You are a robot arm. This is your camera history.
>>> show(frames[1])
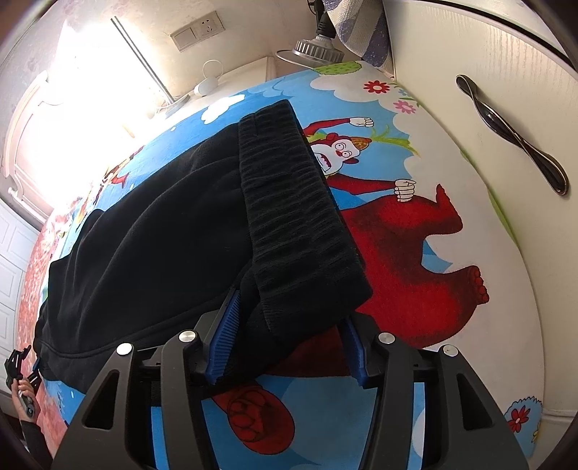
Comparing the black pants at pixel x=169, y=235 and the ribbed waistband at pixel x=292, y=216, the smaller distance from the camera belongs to the ribbed waistband.
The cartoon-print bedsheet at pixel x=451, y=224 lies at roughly twelve centimetres from the camera.
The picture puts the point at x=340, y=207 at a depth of sixteen centimetres.
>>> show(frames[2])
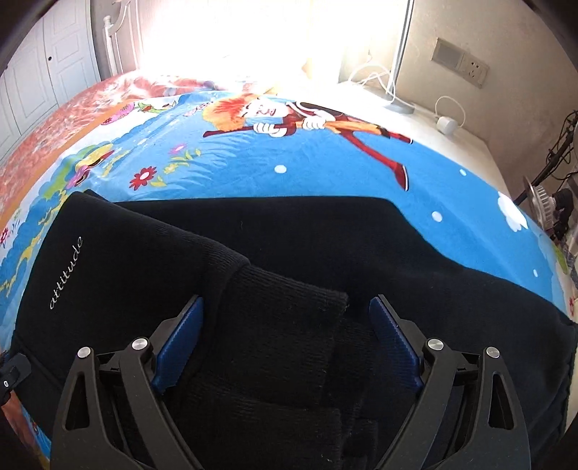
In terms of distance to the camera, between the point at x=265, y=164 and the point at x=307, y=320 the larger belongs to the point at x=265, y=164.
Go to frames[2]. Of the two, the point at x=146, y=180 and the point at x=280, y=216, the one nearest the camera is the point at x=280, y=216.
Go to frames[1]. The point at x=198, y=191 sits fifteen centimetres from the camera.
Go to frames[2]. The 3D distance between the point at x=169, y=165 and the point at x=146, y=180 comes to three centimetres.
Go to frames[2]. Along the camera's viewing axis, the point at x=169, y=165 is twenty-one centimetres out.
